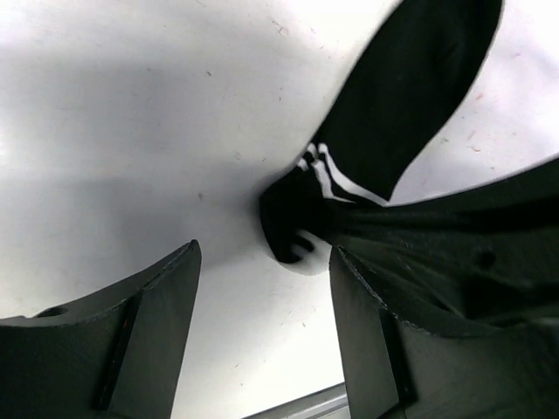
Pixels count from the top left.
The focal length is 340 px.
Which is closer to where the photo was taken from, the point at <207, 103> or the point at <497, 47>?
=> The point at <207, 103>.
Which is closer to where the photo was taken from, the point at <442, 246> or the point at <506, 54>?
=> The point at <442, 246>.
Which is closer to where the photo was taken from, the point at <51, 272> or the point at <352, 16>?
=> The point at <51, 272>.
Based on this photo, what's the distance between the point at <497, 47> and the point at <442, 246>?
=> 160 mm.
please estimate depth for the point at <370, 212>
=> 172 mm.
